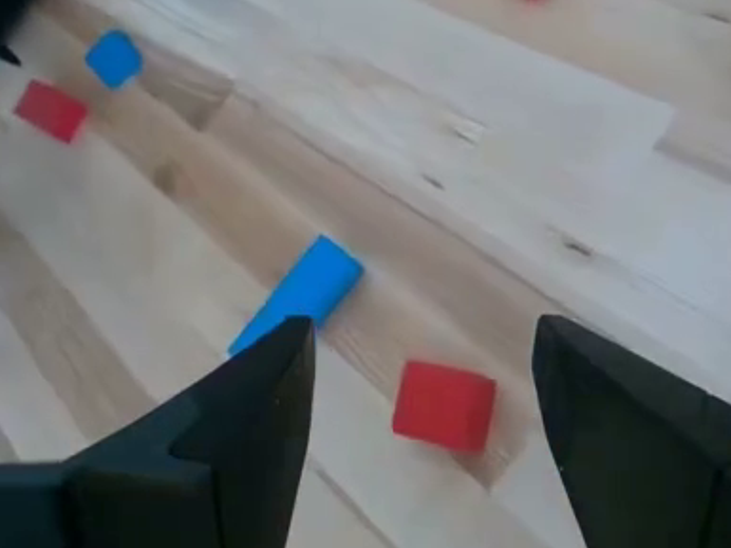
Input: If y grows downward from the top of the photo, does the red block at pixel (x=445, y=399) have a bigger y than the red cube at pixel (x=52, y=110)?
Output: yes
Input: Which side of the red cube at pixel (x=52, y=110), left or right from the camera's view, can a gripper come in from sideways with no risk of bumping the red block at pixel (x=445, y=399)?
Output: left
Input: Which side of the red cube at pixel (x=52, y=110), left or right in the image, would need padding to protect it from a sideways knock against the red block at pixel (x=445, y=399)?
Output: right
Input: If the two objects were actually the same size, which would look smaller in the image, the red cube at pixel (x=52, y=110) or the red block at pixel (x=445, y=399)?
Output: the red cube
